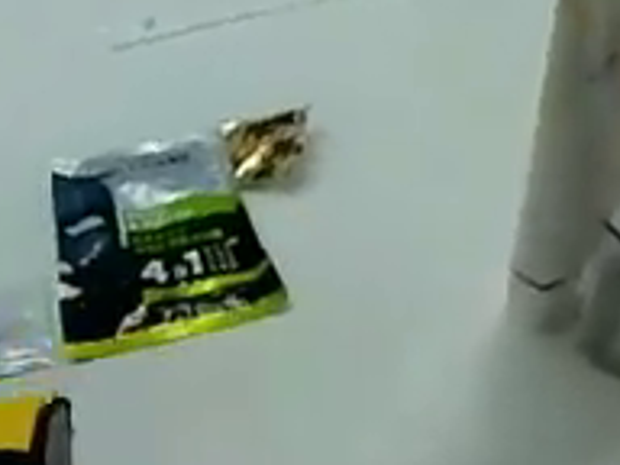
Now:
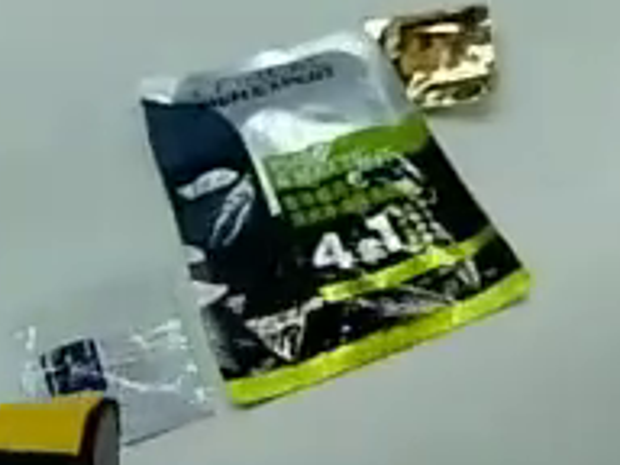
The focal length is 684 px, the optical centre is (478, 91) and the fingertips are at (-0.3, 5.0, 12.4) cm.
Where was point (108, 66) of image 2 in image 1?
[27, 150]
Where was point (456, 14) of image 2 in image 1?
[281, 117]
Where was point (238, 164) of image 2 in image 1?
[106, 214]
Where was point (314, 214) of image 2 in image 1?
[150, 248]
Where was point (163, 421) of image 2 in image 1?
[20, 368]
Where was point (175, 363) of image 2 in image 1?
[37, 335]
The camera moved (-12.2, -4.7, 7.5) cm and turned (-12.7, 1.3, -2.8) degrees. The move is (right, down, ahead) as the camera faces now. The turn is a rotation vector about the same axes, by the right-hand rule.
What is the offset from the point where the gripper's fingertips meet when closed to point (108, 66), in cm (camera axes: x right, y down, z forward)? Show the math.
In image 1: (27, 150)
Lens distortion: too large to triangulate
Depth by eye ≈ 30.0 cm
Right of the camera ≈ -18.2 cm
Down from the camera ≈ -1.3 cm
From the fingertips = (right, down, depth) - fingertips = (-18.2, -1.3, 30.0) - (-0.3, 5.0, 12.4) = (-17.9, -6.3, 17.6) cm
Between the fingers? no
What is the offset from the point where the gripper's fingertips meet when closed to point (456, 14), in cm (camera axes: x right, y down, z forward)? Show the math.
In image 1: (281, 117)
Lens distortion: small
Corrected for the turn = (281, 117) rotated by (12.7, -1.3, 2.8) degrees = (263, -47)
Shift in x = 263 - 456 = -193 px
Pixels from centre = 263 - 478 = -215 px
Depth = (focal length * move right - pixels from centre * move ahead) / shift = (684 * (-12.2) - (-215) * 7.5) / (-193) = (-8344.8 - (-1612.5)) / (-193) = -6732.3 / (-193) = 34.9 cm
Right of the camera = (x - centre x) * depth / focal length = (456 - 478) * 34.9 / 684 = -1.1 cm
Down from the camera = (y - centre y) * depth / focal length = (14 - 91) * 34.9 / 684 = -3.9 cm
From the fingertips = (right, down, depth) - fingertips = (-1.1, -3.9, 34.9) - (-0.3, 5.0, 12.4) = (-0.8, -8.9, 22.5) cm
Between the fingers? no
